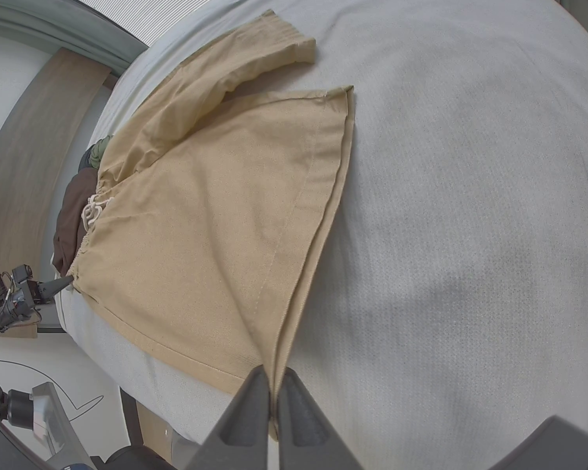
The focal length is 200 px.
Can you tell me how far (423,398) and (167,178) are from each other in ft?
1.022

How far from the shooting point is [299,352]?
12.2cm

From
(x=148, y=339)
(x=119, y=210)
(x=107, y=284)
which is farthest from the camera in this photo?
(x=119, y=210)

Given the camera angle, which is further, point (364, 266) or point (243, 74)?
point (243, 74)

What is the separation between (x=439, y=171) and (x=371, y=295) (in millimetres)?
89

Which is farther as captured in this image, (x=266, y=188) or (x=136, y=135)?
(x=136, y=135)

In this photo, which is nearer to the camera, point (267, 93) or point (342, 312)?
point (342, 312)

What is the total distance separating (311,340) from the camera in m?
0.122

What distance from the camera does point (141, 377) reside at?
0.180m

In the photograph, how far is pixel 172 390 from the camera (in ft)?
0.512

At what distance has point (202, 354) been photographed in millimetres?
139

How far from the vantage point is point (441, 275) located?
102 mm

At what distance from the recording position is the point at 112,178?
288 millimetres

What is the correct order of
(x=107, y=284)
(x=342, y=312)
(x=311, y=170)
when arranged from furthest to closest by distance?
(x=107, y=284) → (x=311, y=170) → (x=342, y=312)

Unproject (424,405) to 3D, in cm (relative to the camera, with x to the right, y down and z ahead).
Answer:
(8.2, 9.7, 8.5)

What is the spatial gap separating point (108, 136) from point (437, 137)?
67.3 centimetres

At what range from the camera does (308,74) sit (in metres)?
0.177

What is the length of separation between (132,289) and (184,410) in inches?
5.83

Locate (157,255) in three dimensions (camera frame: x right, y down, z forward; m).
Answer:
(-0.147, 0.019, 0.190)

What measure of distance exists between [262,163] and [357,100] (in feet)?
0.306

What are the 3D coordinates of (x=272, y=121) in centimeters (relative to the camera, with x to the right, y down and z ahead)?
(-1.7, -10.0, 16.9)

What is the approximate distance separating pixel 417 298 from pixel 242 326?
0.378ft

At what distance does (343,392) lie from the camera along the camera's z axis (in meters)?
0.105
